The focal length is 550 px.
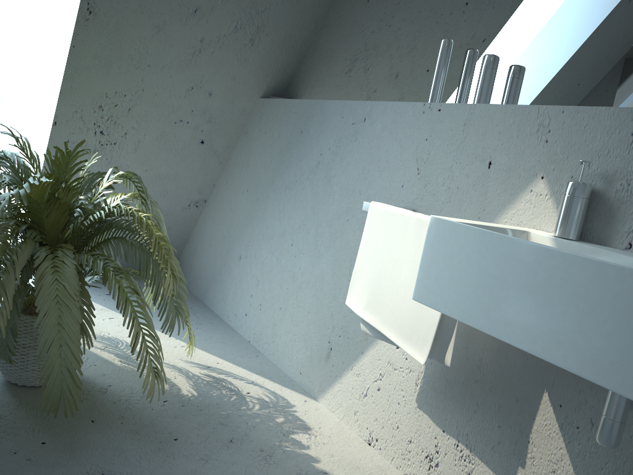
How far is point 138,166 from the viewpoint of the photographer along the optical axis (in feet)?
9.80

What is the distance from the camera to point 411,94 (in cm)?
211

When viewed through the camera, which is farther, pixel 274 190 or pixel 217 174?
pixel 217 174

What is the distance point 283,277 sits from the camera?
2561mm

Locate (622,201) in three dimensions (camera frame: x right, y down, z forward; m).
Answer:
(0.73, -0.08, 1.30)

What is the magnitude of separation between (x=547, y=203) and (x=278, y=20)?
166cm

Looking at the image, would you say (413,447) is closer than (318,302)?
Yes

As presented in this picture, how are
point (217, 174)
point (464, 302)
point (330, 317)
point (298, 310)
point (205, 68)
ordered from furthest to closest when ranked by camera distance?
point (217, 174) > point (205, 68) > point (298, 310) > point (330, 317) > point (464, 302)

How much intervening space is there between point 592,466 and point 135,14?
232cm

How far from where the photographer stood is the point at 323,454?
1856 mm

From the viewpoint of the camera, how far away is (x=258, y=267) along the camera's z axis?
277cm

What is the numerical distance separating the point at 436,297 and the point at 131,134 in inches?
82.8

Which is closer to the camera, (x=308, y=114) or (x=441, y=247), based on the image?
(x=441, y=247)

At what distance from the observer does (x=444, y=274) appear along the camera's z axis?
1.21 m

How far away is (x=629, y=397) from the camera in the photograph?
0.87 metres

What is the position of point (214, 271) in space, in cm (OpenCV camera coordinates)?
(-59, 20, 321)

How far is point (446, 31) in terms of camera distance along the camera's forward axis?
1.98 m

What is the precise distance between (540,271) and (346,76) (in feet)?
5.49

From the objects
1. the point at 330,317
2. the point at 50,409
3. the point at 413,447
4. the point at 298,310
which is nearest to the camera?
the point at 50,409

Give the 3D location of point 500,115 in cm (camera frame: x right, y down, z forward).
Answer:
(54, -36, 161)

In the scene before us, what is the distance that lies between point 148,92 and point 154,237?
44.9 inches

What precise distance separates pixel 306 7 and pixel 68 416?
2.00 meters

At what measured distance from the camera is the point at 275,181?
8.83ft
